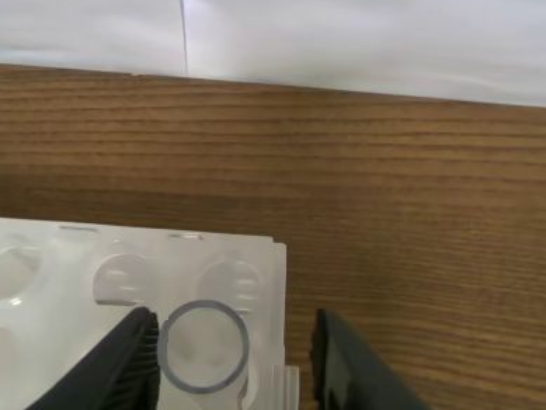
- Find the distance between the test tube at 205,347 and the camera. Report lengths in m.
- 0.119 m
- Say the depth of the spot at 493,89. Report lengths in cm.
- 27.3 cm
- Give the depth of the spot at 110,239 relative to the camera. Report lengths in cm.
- 13.1 cm
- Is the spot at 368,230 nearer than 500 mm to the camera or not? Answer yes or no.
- yes
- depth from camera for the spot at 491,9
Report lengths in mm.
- 228 mm
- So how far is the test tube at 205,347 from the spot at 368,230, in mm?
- 142 mm
